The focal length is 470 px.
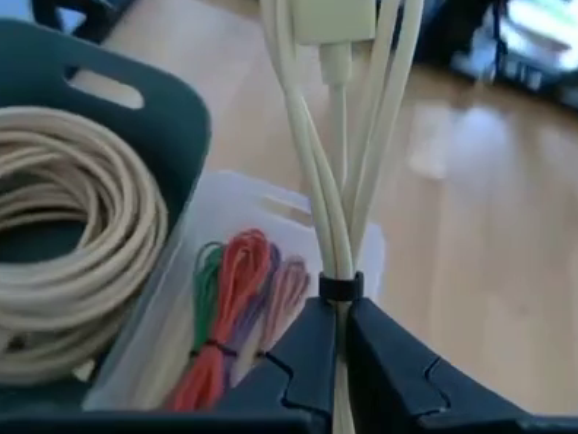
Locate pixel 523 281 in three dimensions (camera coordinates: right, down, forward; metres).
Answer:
(0.226, 0.062, 0.450)

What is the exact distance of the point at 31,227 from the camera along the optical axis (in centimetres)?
35.4

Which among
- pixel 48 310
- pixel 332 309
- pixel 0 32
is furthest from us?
pixel 0 32

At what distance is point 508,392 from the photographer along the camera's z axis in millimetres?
380

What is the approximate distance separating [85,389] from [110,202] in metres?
0.125

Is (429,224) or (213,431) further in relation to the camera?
(429,224)

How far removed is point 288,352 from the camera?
0.248 feet

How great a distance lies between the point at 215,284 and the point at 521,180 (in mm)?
372

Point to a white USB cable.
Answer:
(334,143)

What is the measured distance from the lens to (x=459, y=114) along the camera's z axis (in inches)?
22.40

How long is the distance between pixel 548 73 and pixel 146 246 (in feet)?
1.828

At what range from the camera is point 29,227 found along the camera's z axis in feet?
1.160

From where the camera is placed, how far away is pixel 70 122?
12.75 inches

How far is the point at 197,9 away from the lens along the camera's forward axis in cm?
57.0

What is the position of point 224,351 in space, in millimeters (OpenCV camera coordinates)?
(-45, 92, 320)

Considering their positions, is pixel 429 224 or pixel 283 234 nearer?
pixel 283 234

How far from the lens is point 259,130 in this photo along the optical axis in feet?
1.578
